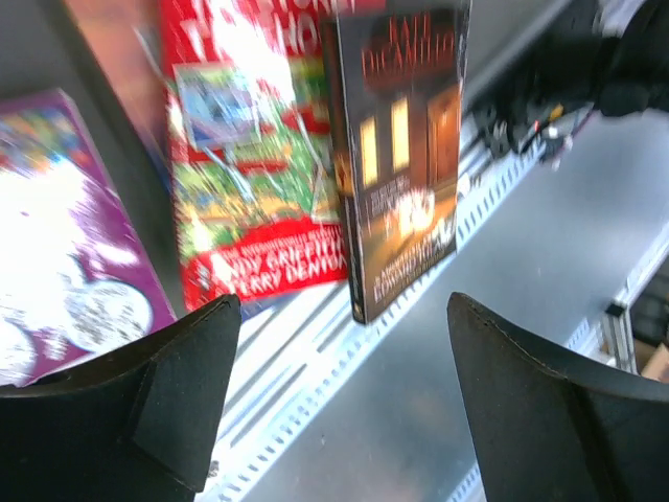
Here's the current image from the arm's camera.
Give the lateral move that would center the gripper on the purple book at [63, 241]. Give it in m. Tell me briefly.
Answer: Probably 0.140m to the left.
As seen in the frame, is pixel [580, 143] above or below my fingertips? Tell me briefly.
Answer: Pixel [580, 143] appears above the fingertips in the frame.
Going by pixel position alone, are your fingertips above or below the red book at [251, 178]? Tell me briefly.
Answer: The fingertips appear below the red book at [251, 178] in the photo.
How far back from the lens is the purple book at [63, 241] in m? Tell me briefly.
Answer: Approximately 0.203m.
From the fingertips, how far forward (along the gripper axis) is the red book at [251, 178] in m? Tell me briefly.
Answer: Roughly 0.100m.
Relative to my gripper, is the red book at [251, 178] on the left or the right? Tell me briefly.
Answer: Left!
